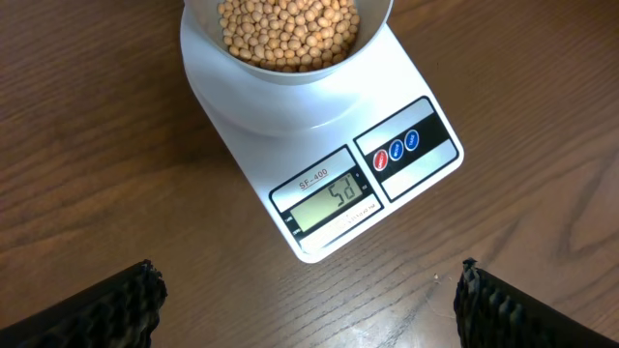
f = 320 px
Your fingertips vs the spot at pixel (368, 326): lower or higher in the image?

Higher.

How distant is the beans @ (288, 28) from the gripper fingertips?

About 6.4 inches.

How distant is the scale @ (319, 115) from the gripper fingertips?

About 5.5 inches.

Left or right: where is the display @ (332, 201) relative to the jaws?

Right.

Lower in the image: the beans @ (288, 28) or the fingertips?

The fingertips.

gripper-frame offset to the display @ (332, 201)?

0.6 inches right, 1.8 inches down and 4.9 inches forward.

